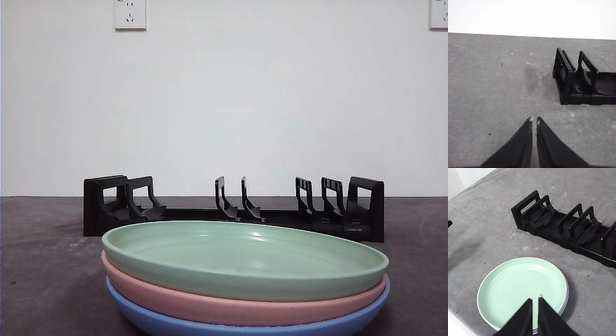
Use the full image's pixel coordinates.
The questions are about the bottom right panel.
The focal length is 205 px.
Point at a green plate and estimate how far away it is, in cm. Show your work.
Location: (513, 288)
Endpoints: (478, 290), (568, 299)
Apparent span = sqrt((568 - 478)**2 + (299 - 290)**2) = 90 px
True span ~ 21.1 cm
Distance from the camera = focal length * true span / apparent span = 205 * 21.1 / 90 = 48.1 cm
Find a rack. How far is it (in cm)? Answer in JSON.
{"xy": [590, 236], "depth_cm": 56.1}
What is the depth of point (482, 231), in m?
0.72
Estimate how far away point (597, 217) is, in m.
0.63
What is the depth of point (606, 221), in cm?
61.1
